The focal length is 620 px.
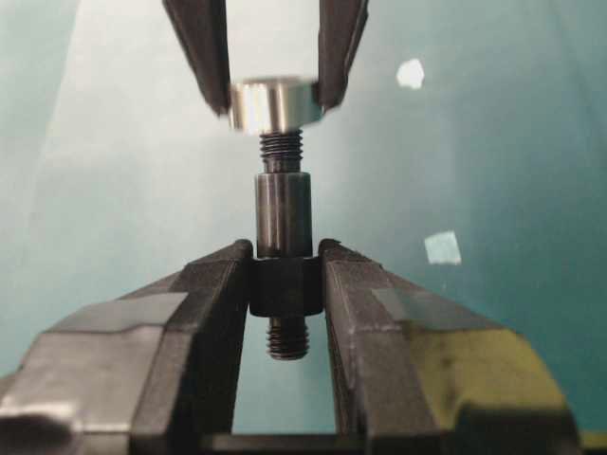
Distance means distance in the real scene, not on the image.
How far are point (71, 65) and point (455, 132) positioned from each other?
20.5 cm

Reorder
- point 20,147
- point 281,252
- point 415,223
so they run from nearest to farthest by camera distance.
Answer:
point 281,252
point 415,223
point 20,147

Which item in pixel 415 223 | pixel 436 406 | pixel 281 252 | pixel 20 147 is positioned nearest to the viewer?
pixel 436 406

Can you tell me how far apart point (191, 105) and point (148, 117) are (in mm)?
21

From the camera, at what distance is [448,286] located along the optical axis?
0.218 meters

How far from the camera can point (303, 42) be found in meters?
0.298

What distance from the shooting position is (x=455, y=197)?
0.774ft

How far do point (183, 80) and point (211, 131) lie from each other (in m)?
0.039

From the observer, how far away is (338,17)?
11.5 cm

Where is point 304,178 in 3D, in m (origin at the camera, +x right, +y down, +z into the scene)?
(0.001, -0.015, 0.156)

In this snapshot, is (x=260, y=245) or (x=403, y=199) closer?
(x=260, y=245)

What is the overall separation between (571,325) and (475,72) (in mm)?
119

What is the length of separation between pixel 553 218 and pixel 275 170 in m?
0.119

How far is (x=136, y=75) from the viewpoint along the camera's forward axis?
312 millimetres

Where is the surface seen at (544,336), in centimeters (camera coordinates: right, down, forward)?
(8.0, 3.3, 20.2)

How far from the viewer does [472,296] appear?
215mm

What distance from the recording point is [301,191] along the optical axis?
15.5 cm

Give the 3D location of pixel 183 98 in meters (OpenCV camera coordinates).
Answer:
(-0.056, -0.066, 0.296)

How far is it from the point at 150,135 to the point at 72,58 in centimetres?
8.2

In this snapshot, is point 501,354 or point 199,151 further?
point 199,151

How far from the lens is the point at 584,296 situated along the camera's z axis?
0.206 m

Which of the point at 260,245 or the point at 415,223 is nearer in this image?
the point at 260,245

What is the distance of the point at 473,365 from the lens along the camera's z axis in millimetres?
68
